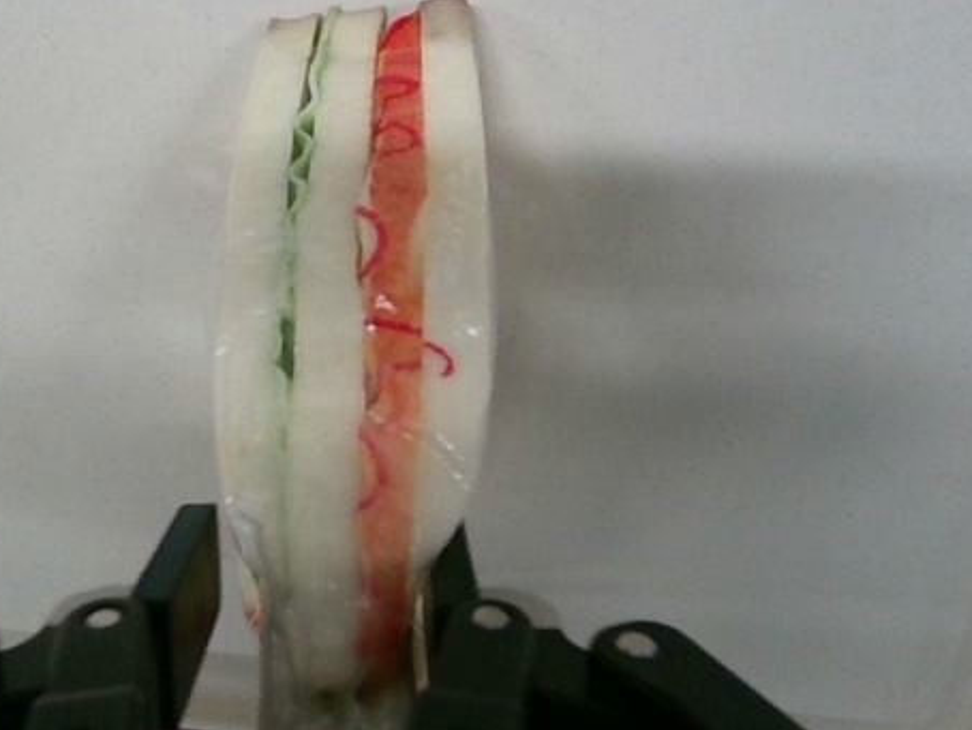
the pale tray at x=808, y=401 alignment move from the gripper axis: 4.7 inches right, 0.5 inches up
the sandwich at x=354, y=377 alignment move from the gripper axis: 0.3 inches right, 1.6 inches up
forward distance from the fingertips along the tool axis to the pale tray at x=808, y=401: 1.9 inches
